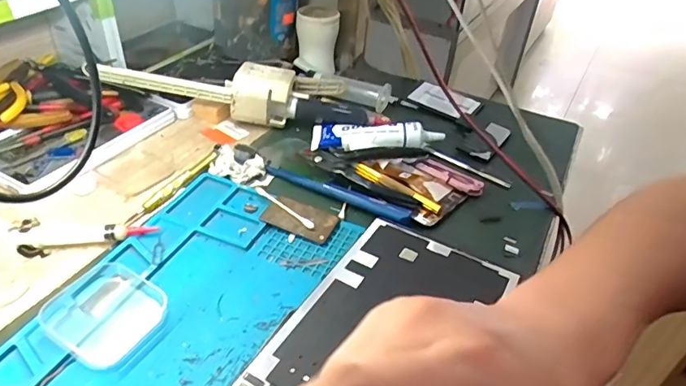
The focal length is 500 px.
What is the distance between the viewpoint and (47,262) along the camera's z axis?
1.239 ft

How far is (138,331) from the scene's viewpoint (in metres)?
0.327

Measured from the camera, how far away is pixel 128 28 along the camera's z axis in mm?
766

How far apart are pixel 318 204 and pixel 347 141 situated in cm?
8.6

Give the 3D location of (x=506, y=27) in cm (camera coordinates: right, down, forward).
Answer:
(63.4, -64.1, 192.6)

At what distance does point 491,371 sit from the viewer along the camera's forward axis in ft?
0.479

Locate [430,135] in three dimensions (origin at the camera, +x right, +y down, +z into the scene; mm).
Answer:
(91, -60, 516)

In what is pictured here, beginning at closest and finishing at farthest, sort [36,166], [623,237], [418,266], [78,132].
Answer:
[623,237] < [418,266] < [36,166] < [78,132]

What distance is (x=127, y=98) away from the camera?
56.5 cm

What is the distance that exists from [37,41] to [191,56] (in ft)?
0.581

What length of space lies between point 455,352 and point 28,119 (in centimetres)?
50.6

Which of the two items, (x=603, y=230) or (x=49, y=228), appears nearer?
(x=603, y=230)

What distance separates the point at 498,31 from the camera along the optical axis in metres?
1.921

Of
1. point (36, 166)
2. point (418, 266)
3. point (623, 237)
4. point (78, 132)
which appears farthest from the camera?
point (78, 132)

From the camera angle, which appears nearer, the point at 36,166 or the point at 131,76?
the point at 36,166

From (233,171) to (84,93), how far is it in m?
0.199

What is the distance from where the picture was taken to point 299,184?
467 mm

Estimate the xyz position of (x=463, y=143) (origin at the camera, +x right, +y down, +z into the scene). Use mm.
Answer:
(130, -53, 534)

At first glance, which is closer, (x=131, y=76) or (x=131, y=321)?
(x=131, y=321)

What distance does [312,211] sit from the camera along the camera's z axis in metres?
0.426

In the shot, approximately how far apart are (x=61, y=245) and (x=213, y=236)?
0.118 m

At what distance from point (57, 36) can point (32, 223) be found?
0.292 meters

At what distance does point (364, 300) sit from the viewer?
1.164 feet
